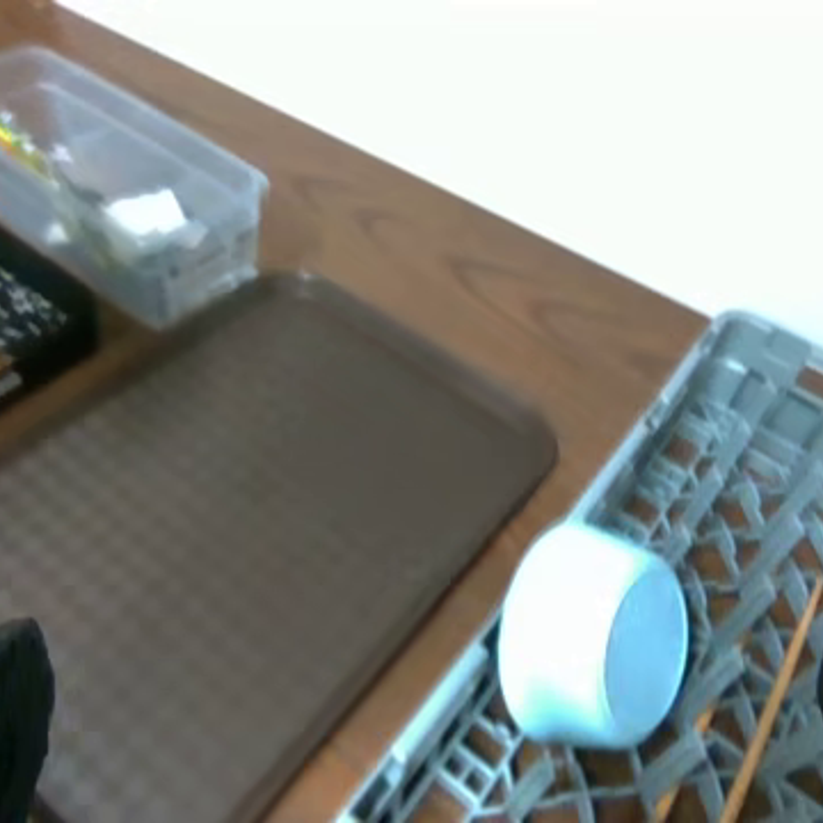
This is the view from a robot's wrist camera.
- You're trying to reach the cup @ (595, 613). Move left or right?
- Right, no doubt.
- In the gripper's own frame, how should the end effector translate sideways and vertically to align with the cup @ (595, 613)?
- It's 7.0 cm to the right and 16.2 cm down in the gripper's frame.
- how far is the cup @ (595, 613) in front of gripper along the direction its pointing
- 20.5 cm from the fingertips.
